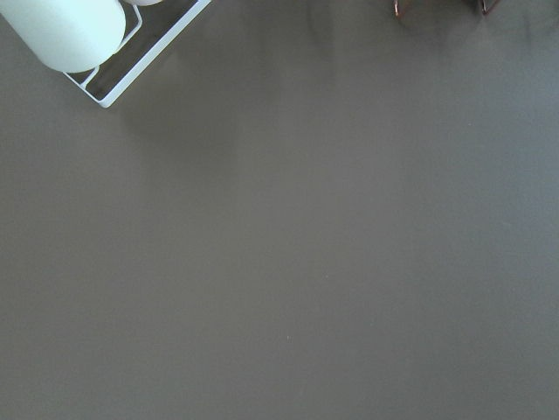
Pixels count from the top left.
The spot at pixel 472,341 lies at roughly 37 cm from the camera.
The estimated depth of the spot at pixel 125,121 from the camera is 39 cm.
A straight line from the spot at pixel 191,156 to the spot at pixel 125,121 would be 7 cm long.
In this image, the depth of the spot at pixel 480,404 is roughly 36 cm.
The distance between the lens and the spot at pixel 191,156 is 39 cm.
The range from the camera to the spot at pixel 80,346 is 36 cm.
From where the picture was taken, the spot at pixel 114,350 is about 36 cm away.
